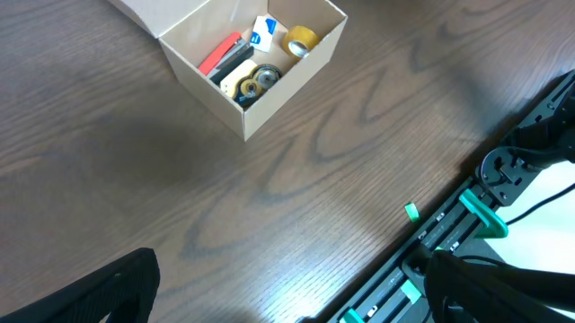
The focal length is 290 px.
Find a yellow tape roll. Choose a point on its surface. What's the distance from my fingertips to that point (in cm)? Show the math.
Where the fingertips would meet: at (286, 265), depth ≈ 9.5 cm
Yellow tape roll: at (300, 39), depth ≈ 41.1 cm
Ahead = object depth − fingertip depth = 41.1 − 9.5 = 31.6 cm
Right of the fingertips ≈ 1.6 cm
Down from the fingertips ≈ -20.6 cm
Distance = √(ahead² + right² + down²) = √(31.6² + 1.6² + (-20.6)²) = 37.8 cm
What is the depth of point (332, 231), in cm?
39.5
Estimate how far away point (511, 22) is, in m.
0.53
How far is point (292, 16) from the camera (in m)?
0.44
